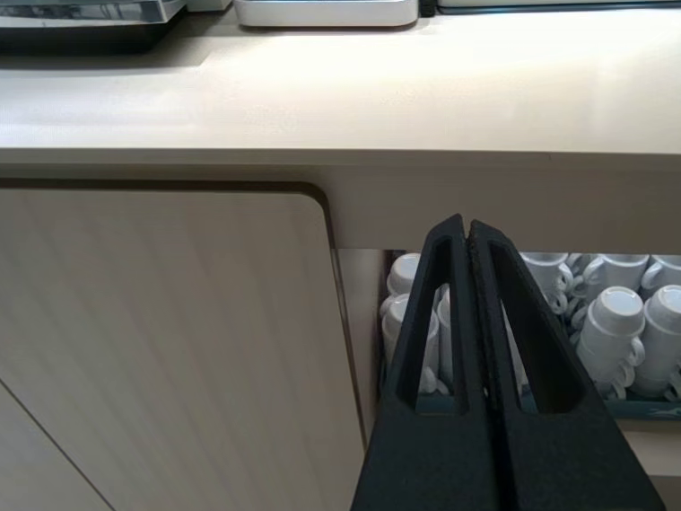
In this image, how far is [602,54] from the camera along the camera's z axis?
51.5cm

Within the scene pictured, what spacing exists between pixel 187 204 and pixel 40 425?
45.6 cm

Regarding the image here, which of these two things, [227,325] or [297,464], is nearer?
[227,325]

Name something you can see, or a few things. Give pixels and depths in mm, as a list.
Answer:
- cabinet door (92,363): 655 mm

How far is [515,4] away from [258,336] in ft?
1.43

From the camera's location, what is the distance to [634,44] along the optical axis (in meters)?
0.52

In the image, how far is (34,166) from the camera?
19.14 inches

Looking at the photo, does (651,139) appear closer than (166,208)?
Yes

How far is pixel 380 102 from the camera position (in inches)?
18.78

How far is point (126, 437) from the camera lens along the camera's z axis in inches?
29.98

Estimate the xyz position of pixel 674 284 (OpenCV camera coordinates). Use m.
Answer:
(0.439, 0.037, 0.720)

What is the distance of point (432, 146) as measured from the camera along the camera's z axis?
42.0 centimetres

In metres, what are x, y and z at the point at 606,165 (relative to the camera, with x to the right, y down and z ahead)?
(0.191, -0.065, 0.401)

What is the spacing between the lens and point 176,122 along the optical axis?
0.48 m

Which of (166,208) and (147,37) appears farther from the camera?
(147,37)

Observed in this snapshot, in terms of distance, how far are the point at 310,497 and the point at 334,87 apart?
0.57 meters

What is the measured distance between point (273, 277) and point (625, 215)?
0.30 m

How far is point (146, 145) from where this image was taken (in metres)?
0.46
